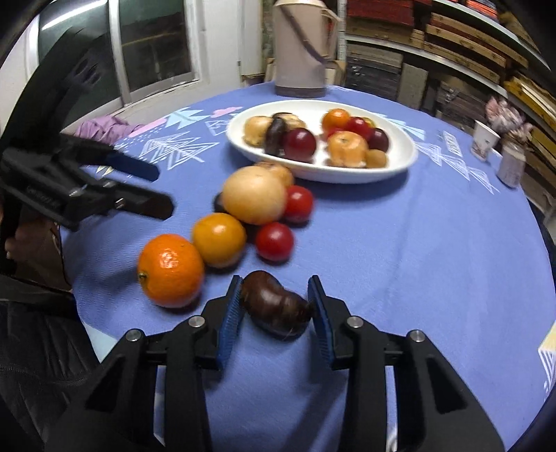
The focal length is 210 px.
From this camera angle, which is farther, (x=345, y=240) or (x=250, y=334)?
(x=345, y=240)

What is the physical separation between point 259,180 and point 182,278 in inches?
3.04

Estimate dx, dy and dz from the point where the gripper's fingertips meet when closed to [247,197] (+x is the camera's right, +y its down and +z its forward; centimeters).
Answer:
(-1.8, -5.6, 0.5)

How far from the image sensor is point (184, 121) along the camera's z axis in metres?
0.407

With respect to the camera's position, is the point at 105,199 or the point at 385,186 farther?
the point at 385,186

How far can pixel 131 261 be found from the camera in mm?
152

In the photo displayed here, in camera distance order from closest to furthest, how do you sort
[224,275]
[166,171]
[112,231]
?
[224,275]
[112,231]
[166,171]

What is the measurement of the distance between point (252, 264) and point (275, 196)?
5.2cm

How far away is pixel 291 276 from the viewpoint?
0.145 m

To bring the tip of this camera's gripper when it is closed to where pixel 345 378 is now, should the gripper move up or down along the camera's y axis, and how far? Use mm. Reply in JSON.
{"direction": "down", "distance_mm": 47}

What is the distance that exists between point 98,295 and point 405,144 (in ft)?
1.271

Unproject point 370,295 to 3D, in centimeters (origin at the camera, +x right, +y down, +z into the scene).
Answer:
(6.6, 4.6, 13.1)

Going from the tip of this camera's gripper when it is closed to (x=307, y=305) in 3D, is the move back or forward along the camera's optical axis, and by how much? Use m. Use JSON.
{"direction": "back", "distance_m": 0.028}

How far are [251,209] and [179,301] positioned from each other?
0.235ft

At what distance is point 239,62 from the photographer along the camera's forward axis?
1261mm

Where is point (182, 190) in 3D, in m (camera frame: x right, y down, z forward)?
(-0.101, -0.042, 0.218)

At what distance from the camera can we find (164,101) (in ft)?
3.471

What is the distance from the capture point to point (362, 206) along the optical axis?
19.4cm

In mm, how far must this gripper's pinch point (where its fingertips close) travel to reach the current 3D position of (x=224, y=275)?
41

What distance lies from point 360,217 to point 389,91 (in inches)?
56.41

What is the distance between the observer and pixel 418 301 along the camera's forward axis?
0.123 meters

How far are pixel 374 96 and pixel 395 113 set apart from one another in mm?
168

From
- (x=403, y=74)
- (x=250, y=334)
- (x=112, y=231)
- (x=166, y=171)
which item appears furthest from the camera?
(x=403, y=74)

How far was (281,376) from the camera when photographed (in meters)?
0.097

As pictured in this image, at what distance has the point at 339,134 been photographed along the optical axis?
0.209m

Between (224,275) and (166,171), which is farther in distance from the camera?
(166,171)

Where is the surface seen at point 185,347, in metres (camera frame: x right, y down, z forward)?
(-0.031, 0.041, 0.061)
